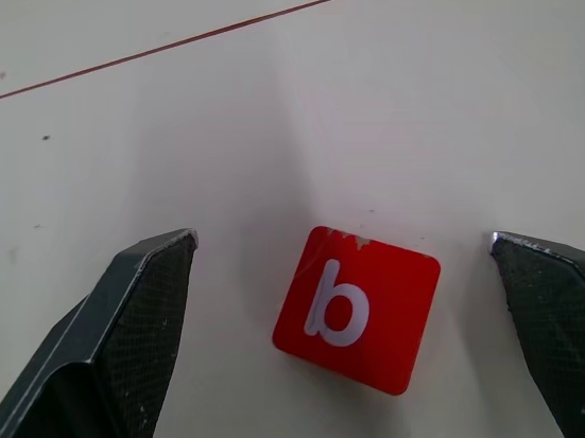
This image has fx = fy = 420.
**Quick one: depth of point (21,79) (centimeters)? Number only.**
15.5

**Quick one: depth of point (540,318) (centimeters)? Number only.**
7.8

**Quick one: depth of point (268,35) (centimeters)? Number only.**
14.1

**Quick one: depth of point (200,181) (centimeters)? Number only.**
12.4

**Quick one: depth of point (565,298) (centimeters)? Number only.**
7.2

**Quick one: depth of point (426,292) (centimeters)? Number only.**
9.3

